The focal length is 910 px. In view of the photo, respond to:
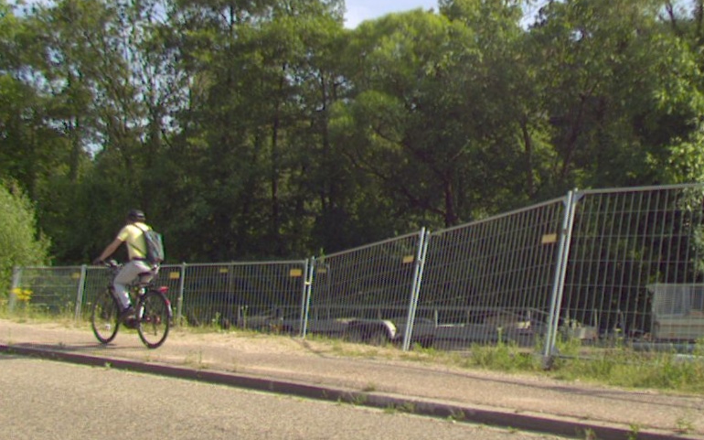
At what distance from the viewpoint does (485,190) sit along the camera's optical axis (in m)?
32.3

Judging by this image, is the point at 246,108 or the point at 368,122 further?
the point at 246,108

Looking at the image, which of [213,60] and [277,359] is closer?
[277,359]

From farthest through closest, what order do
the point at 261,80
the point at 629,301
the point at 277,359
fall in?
1. the point at 261,80
2. the point at 629,301
3. the point at 277,359

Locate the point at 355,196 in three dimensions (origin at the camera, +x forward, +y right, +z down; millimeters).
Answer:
(33591, 163, -833)

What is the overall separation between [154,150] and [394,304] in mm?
10449

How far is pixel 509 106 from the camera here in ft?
87.7

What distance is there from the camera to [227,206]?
28.9m

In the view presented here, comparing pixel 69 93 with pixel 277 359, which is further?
pixel 69 93

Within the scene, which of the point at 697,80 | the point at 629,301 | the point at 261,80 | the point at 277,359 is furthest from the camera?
the point at 261,80

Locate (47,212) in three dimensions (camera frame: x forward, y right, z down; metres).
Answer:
(40.44, -13.09, -0.28)

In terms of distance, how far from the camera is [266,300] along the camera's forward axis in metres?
31.7

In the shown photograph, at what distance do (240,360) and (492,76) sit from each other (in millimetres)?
19806

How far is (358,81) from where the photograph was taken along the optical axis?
2967cm

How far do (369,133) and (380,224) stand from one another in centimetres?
716

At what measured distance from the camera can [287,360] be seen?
10.4m

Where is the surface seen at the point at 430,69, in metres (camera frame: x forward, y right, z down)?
(29.84, 2.60, -4.78)

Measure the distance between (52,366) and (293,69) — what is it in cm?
2628

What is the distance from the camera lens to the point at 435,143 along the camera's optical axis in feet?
98.4

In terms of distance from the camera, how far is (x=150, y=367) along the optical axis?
10278 millimetres

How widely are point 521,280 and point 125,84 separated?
58.6 ft

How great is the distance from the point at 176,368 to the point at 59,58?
3480 cm

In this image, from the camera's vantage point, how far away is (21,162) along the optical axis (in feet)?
129
